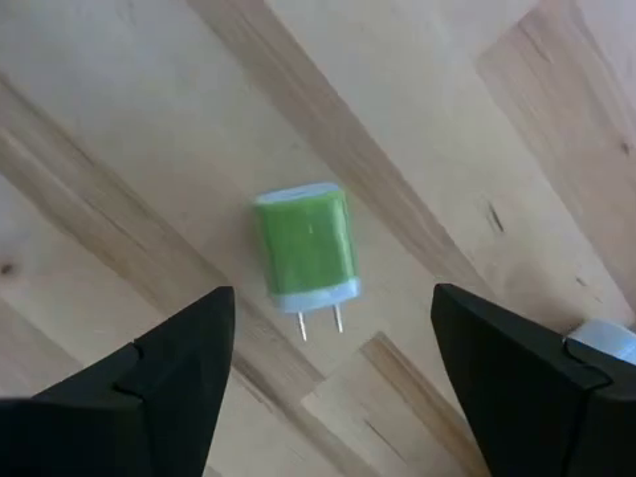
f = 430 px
Lining up with the green plug adapter — what's the left/right and up/down move for the gripper? In cm, please. Just the number. Count right and down as positive. (-1.0, -0.3)
